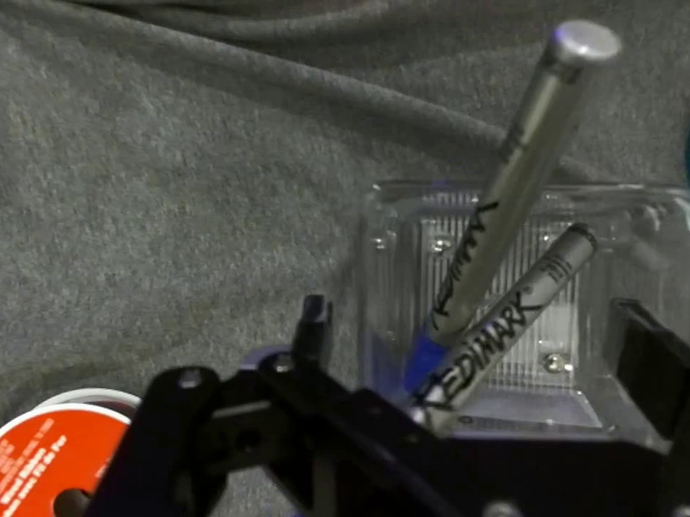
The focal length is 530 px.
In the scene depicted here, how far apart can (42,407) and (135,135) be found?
0.135m

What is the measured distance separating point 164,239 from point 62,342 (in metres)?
0.071

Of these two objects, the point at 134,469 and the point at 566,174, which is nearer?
the point at 134,469

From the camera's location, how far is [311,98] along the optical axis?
0.821 ft

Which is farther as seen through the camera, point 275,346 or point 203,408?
point 275,346

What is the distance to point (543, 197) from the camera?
0.830 ft

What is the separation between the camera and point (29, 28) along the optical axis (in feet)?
0.814

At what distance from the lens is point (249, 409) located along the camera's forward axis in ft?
0.367

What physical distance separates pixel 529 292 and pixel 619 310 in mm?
31

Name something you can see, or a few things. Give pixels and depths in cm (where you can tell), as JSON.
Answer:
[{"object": "blue cap", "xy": [426, 361]}, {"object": "clear square container", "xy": [677, 216]}, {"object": "ribbon spool", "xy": [38, 460], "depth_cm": 25.7}]

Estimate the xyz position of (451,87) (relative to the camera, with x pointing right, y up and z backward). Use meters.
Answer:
(0.051, 0.082, -0.249)

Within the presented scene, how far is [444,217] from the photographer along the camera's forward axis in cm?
25.3

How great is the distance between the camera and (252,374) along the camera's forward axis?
0.390 ft

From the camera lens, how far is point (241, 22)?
0.243 m

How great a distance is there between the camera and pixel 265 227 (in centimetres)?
25.9

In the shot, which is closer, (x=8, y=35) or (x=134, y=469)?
(x=134, y=469)

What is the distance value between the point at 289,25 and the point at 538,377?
0.674ft

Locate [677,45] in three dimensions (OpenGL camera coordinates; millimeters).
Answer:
(160, 103, -245)
